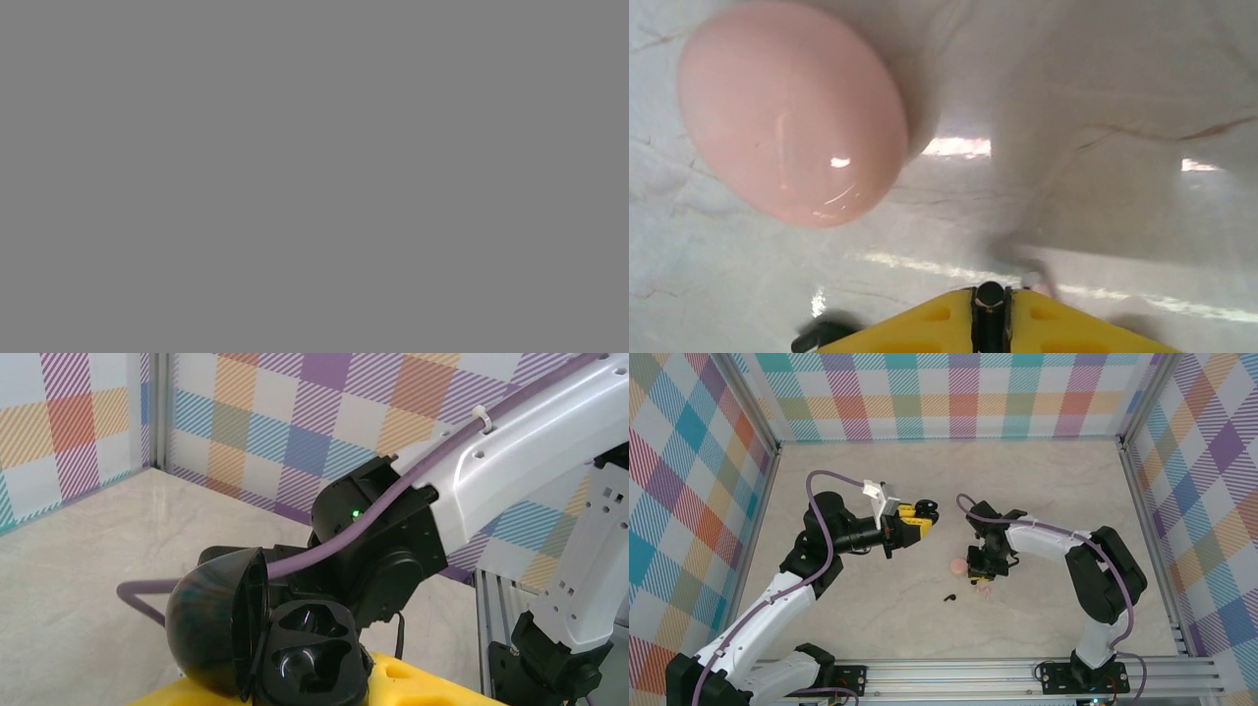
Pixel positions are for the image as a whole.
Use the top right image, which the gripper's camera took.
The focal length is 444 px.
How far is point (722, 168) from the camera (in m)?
0.095
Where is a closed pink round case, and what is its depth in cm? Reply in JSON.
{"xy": [793, 127], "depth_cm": 8.2}
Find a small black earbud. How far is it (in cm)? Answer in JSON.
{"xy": [989, 307], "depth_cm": 8.3}
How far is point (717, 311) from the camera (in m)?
0.168
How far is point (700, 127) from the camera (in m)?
0.091
